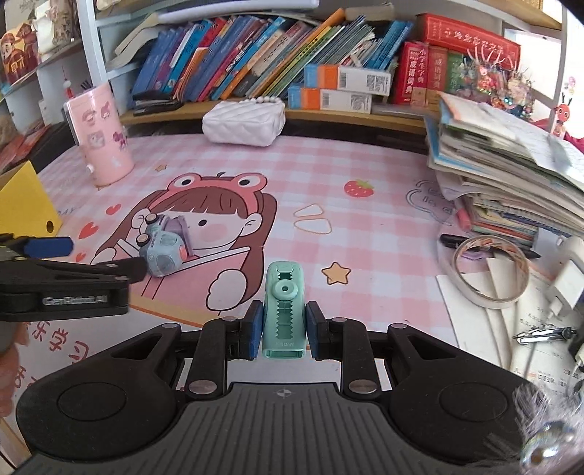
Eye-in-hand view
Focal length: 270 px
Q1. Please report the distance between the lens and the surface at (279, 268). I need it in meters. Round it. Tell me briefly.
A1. The camera is separated from the surface at (279, 268) by 0.14 m.

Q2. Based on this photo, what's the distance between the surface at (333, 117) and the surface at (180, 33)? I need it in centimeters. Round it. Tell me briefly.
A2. A string stretched from the surface at (333, 117) to the surface at (180, 33) would measure 37 cm.

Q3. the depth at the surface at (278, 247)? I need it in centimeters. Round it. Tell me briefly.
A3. The surface at (278, 247) appears at a camera distance of 26 cm.

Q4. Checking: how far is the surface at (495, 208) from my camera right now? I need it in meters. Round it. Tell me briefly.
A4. The estimated depth of the surface at (495, 208) from the camera is 0.23 m.

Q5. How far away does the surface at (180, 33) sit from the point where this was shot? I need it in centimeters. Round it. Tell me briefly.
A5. The distance between the lens and the surface at (180, 33) is 41 cm.

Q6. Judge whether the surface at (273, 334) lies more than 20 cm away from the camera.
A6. No.

